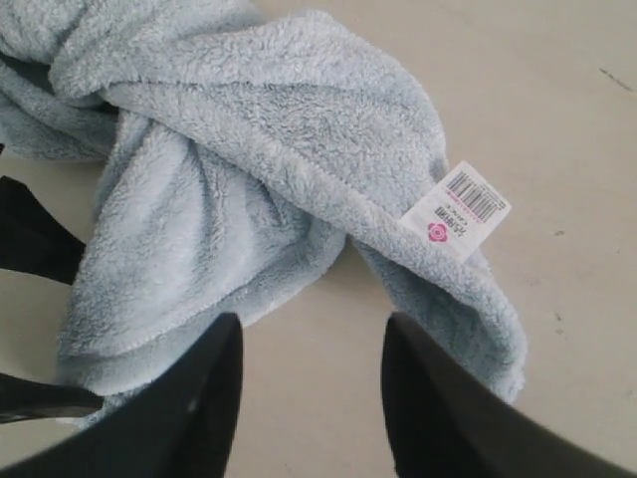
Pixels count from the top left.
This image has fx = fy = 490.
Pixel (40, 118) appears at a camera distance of 24.1 cm.
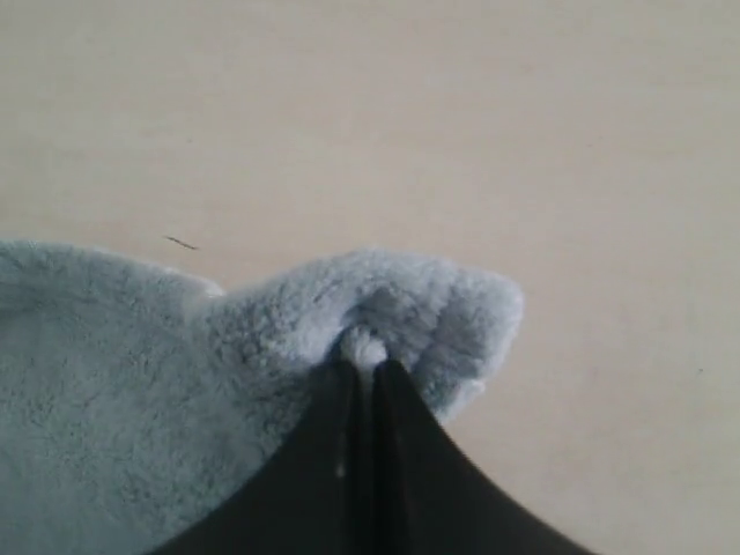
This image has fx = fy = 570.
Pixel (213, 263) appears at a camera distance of 31.5 cm.
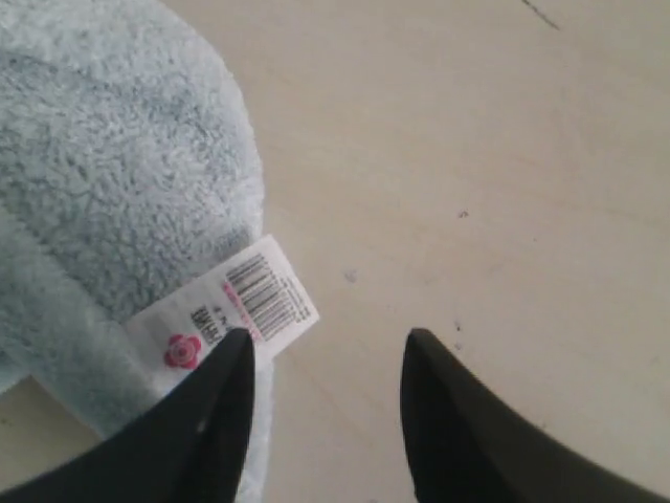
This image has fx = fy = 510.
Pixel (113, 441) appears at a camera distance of 7.2 cm.
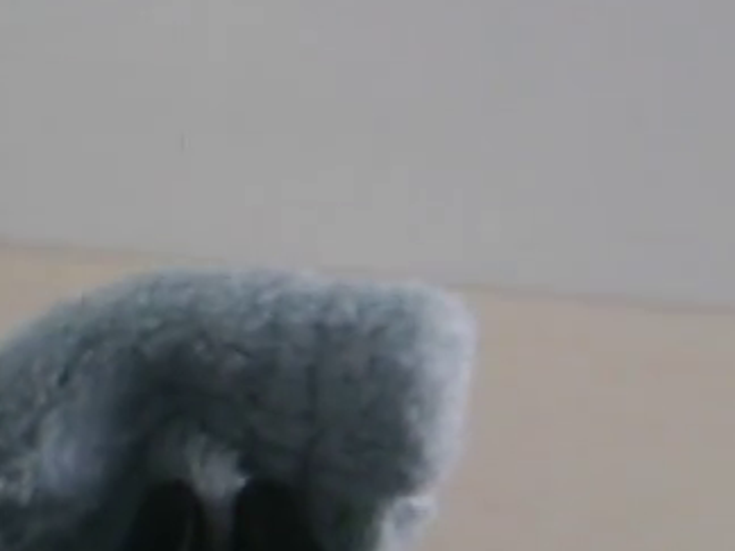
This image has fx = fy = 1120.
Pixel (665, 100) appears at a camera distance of 58.0 cm.
